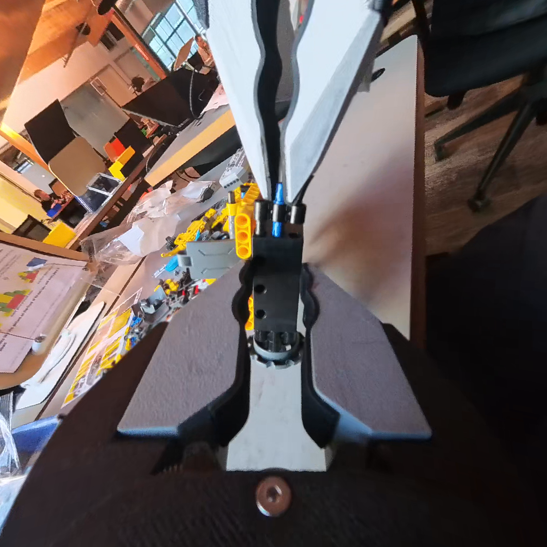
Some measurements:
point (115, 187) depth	2.08 metres
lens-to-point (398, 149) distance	0.31 metres
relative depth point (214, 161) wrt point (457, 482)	0.79 metres
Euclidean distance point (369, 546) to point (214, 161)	0.89 metres
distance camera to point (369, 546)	0.04 metres
